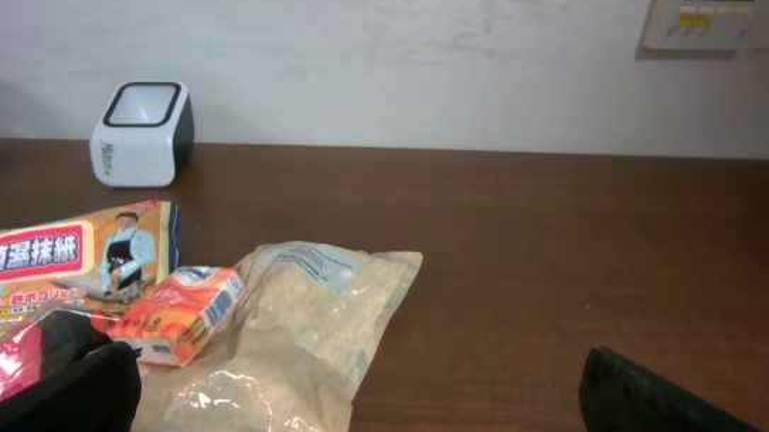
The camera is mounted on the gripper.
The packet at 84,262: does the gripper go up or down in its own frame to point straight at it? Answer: Down.
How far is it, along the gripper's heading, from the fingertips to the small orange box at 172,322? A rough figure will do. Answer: 15 cm.
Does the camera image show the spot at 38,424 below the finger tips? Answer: Yes.
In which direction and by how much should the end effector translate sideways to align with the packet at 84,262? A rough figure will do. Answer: Left: 21 cm.
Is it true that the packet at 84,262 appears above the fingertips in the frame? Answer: Yes.
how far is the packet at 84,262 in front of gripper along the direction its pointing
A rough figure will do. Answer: 22 cm.
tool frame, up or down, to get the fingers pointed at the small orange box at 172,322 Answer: Down.
